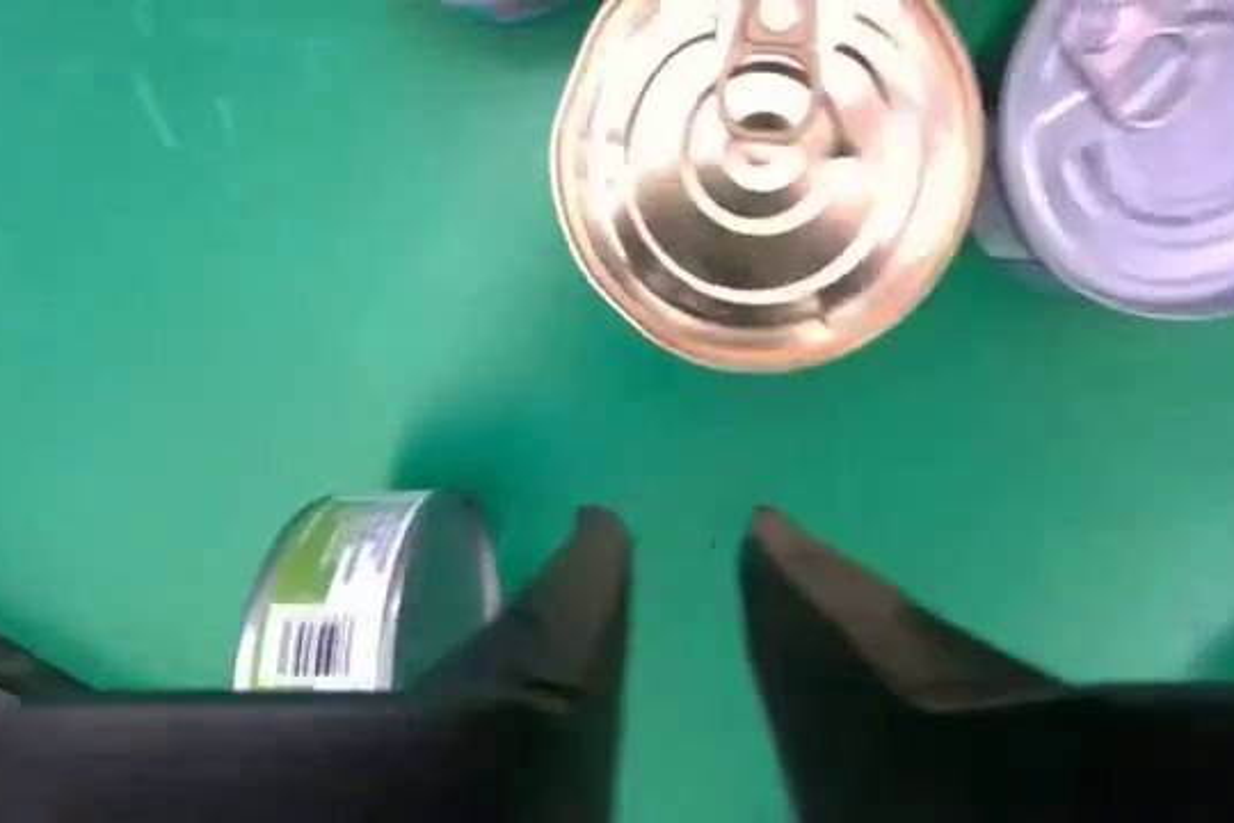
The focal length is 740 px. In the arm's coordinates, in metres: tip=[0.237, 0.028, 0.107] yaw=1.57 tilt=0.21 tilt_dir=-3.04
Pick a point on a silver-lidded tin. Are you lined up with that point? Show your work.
Silver-lidded tin: pixel (1166, 149)
Going straight down, the gripper lands at: (657, 439)
Gap right in the image ≈ 0.106 m
Gap up in the image ≈ 0.069 m
Image right, in the arm's axes = (cos(yaw), sin(yaw)) = (cos(1.57), sin(1.57)) = (0.001, 1.000)
Image up, in the arm's axes = (-sin(yaw), cos(yaw)) = (-1.000, 0.001)
Move = gap right × image right + gap up × image up = 0.106 × (0.001, 1.000) + 0.069 × (-1.000, 0.001) = (-0.069, 0.106) m
New position = tip + move = (0.237, 0.028) + (-0.069, 0.106) = (0.168, 0.134) m
Length of the move = √((-0.069)² + 0.106²) = 0.126 m
Lined up (within 0.02 m)? 0.126 ≥ 0.02, so no
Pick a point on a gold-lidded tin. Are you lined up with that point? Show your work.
Gold-lidded tin: pixel (764, 170)
Going straight down, the gripper lands at: (657, 439)
Gap right in the image ≈ 0.019 m
Gap up in the image ≈ 0.063 m
Image right, in the arm's axes = (cos(yaw), sin(yaw)) = (cos(1.57), sin(1.57)) = (0.001, 1.000)
Image up, in the arm's axes = (-sin(yaw), cos(yaw)) = (-1.000, 0.001)
Move = gap right × image right + gap up × image up = 0.019 × (0.001, 1.000) + 0.063 × (-1.000, 0.001) = (-0.063, 0.019) m
New position = tip + move = (0.237, 0.028) + (-0.063, 0.019) = (0.174, 0.047) m
Length of the move = √((-0.063)² + 0.019²) = 0.066 m
Lined up (within 0.02 m)? 0.066 ≥ 0.02, so no
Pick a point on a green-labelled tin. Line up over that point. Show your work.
Green-labelled tin: pixel (369, 597)
Going straight down, the gripper lands at: (657, 439)
Gap right in the image ≈ -0.056 m
Gap up in the image ≈ -0.018 m
Image right, in the arm's axes = (cos(yaw), sin(yaw)) = (cos(1.57), sin(1.57)) = (0.001, 1.000)
Image up, in the arm's axes = (-sin(yaw), cos(yaw)) = (-1.000, 0.001)
Move = gap right × image right + gap up × image up = -0.056 × (0.001, 1.000) + (-0.018) × (-1.000, 0.001) = (0.018, -0.056) m
New position = tip + move = (0.237, 0.028) + (0.018, -0.056) = (0.255, -0.028) m
Length of the move = √(0.018² + (-0.056)²) = 0.059 m
Lined up before the move (within 0.02 m)? 0.059 ≥ 0.02, so no
